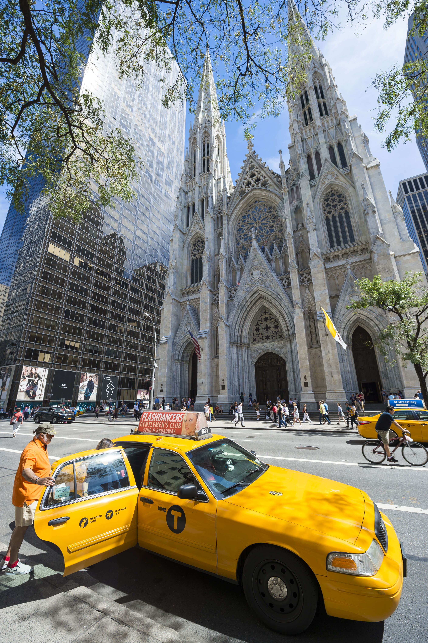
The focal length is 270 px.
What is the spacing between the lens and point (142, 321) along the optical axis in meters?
51.2

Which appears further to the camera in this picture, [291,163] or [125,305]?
[125,305]

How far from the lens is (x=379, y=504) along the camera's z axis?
474 centimetres

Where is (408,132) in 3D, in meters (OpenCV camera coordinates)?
(4.92, -4.78, 6.91)

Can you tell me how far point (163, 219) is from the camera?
192 ft

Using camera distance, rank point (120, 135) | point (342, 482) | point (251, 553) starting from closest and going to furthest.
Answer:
point (251, 553) < point (342, 482) < point (120, 135)

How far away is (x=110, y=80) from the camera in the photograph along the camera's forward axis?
159 ft

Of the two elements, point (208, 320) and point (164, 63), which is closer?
point (164, 63)

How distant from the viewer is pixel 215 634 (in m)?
2.27

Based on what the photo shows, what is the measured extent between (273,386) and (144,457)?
23142mm

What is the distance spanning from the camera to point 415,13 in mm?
6000

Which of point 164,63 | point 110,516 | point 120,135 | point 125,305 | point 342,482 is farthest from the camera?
point 125,305

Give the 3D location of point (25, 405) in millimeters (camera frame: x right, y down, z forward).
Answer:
(-21350, 9463, 30906)

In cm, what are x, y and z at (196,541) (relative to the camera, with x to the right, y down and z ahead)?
(-18, 224, 278)

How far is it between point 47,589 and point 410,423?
10.5 metres

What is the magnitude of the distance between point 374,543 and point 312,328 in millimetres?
21546

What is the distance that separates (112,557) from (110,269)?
46102 millimetres

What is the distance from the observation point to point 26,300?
112 ft

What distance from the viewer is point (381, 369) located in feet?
66.3

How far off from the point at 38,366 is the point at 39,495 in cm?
3580

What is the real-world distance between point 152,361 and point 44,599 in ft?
164

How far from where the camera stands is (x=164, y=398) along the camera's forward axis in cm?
2698

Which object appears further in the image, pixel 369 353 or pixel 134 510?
pixel 369 353
